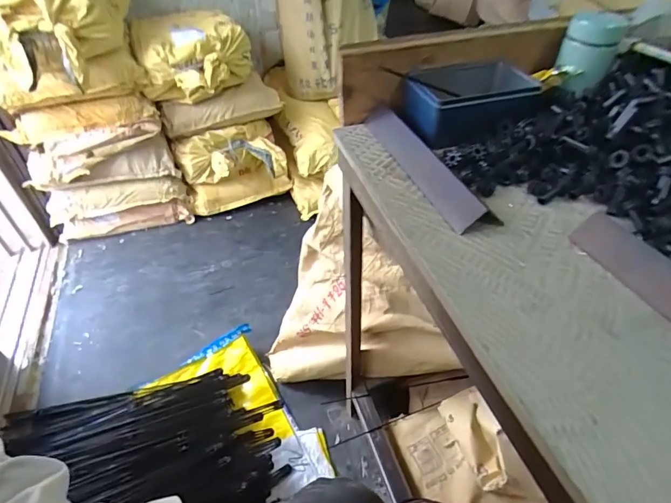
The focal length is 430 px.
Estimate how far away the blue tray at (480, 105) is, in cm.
53.9
